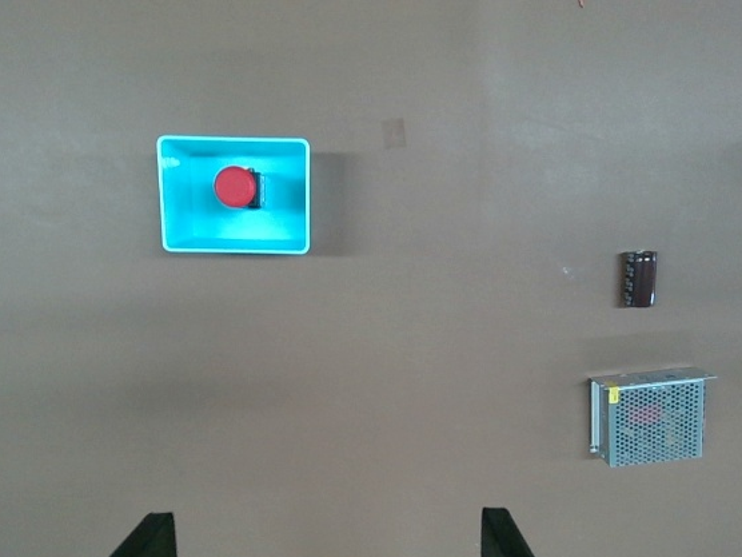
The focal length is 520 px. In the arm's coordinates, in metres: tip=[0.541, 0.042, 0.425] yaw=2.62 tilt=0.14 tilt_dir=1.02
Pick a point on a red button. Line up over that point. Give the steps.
Red button: pixel (234, 180)
Where the gripper would land: (356, 295)
Gap right in the picture ≈ -0.111 m
Gap up in the picture ≈ 0.124 m
Picture right, in the arm's axes = (cos(yaw), sin(yaw)) = (cos(2.62), sin(2.62)) = (-0.867, 0.498)
Picture up, in the arm's axes = (-sin(yaw), cos(yaw)) = (-0.498, -0.867)
Move = gap right × picture right + gap up × picture up = -0.111 × (-0.867, 0.498) + 0.124 × (-0.498, -0.867) = (0.034, -0.163) m
Target = tip + move = (0.541, 0.042) + (0.034, -0.163) = (0.575, -0.121) m
Length of the move = √(0.034² + (-0.163)²) = 0.167 m
Lined up to begin with (within 0.02 m)? 0.167 ≥ 0.02, so no
